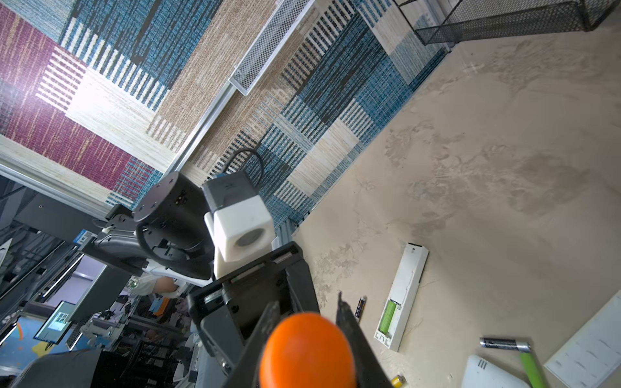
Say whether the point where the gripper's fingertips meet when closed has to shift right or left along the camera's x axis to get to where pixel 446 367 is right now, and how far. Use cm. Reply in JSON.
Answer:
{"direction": "right", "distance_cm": 17.4}

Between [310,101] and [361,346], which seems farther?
[310,101]

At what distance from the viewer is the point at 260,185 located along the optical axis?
2.419ft

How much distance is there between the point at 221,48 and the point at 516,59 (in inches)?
25.27

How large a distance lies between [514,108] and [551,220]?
0.204 m

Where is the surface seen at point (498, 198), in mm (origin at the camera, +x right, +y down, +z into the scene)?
(283, 9, 323)

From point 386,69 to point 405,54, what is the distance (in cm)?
6.5

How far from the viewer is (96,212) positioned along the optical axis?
666 millimetres

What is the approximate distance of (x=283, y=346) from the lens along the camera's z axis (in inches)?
2.48

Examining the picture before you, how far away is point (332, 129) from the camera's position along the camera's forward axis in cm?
69.7

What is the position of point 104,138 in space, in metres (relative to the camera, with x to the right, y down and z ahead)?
(-0.547, -0.133, 0.590)

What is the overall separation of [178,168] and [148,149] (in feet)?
0.310

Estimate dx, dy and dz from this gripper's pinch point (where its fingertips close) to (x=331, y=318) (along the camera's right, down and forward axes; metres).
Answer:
(0.050, 0.189, 0.343)

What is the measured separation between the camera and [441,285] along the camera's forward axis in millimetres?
320

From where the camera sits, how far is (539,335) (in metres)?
0.229

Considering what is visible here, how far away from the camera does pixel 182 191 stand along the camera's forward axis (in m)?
0.207

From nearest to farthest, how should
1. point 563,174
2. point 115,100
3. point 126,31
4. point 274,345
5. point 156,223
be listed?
point 274,345 → point 156,223 → point 563,174 → point 126,31 → point 115,100

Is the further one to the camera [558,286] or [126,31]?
[126,31]

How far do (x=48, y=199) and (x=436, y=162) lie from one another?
1.016 metres

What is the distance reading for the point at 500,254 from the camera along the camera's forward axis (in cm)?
28.6

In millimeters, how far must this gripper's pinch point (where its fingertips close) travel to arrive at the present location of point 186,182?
176

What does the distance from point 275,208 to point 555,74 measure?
27.98 inches

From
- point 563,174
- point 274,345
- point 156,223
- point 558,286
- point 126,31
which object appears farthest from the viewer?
point 126,31

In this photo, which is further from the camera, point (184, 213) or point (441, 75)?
point (441, 75)

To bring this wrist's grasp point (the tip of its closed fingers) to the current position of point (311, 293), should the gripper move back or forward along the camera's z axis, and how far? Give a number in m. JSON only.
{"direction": "forward", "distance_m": 0.086}

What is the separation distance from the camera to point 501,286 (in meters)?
0.270

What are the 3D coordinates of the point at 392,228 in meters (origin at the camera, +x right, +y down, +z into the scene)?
(0.171, 0.070, 0.436)
